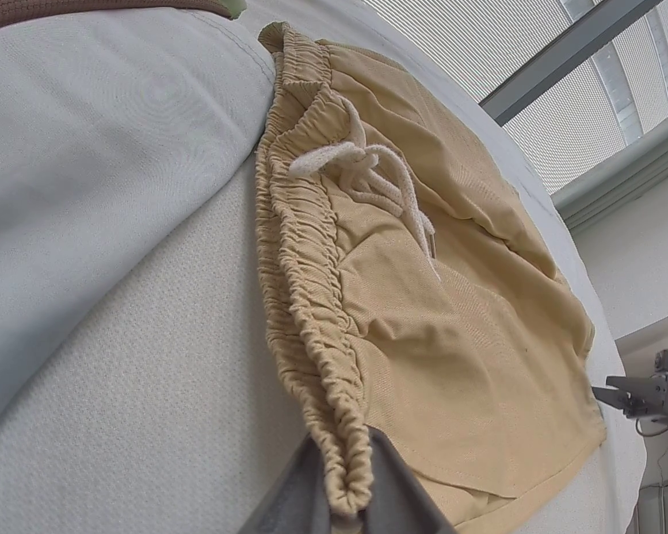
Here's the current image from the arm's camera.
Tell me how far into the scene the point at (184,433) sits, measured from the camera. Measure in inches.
3 in.

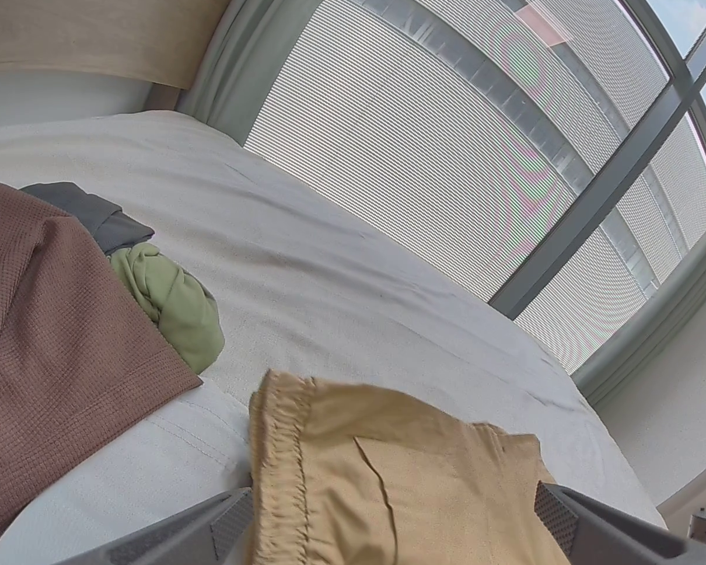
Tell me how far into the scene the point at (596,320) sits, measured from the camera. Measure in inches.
53 in.

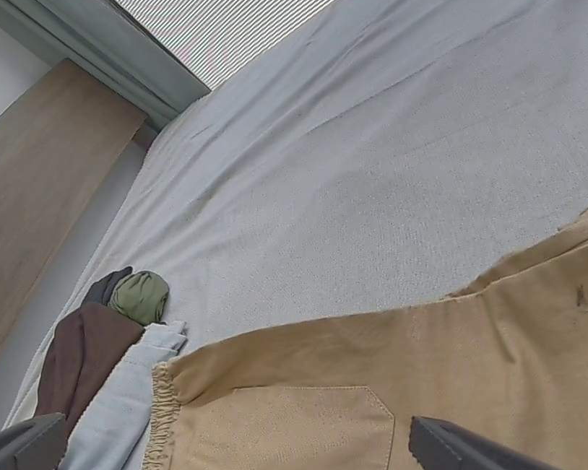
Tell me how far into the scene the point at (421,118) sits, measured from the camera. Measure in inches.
15 in.

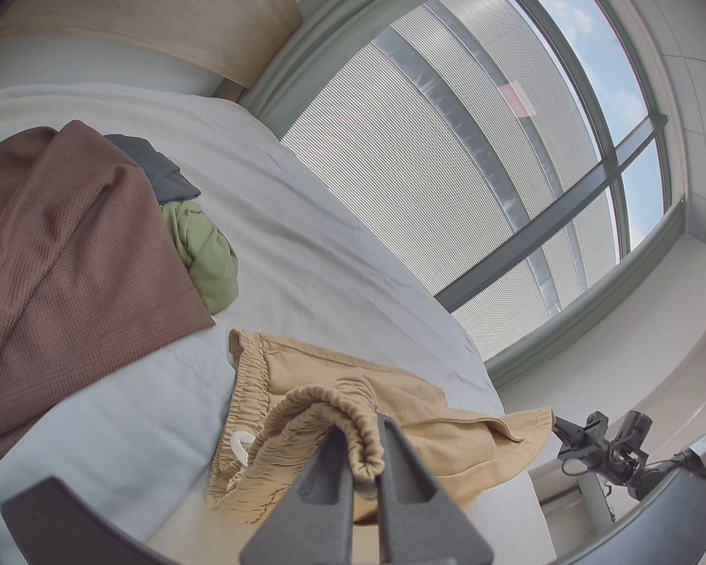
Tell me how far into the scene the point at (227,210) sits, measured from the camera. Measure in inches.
13 in.

